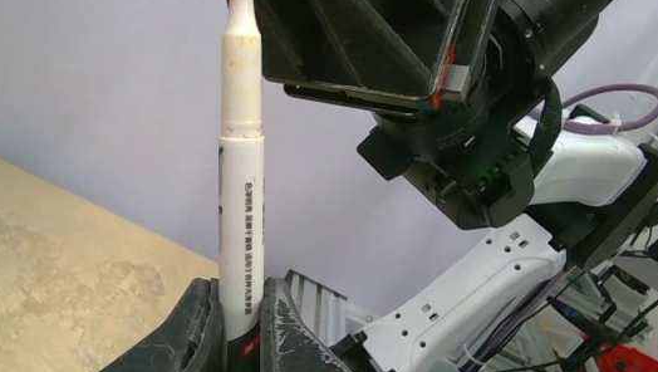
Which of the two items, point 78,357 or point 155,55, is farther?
point 155,55

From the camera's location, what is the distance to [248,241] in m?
0.12

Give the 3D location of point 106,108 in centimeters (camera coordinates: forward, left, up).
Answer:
(71.4, 30.5, 10.6)

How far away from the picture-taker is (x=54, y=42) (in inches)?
26.73

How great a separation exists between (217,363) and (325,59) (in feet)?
0.31

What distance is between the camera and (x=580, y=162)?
403mm

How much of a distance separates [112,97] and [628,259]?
0.75 m

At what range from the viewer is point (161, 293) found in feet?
2.13

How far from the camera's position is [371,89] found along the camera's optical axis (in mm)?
159

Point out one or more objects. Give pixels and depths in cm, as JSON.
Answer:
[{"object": "pen", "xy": [241, 182], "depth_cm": 11.2}]

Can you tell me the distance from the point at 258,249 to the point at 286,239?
68.6cm

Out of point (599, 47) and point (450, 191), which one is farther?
point (599, 47)

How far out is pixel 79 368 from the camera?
0.49 metres

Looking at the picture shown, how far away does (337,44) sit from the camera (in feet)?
0.47

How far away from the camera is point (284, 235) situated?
797 mm

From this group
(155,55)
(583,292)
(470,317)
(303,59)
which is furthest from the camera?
(583,292)

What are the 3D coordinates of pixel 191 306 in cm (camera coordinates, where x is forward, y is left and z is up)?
(11.3, 3.0, -2.6)

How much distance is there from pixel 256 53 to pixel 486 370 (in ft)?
2.84
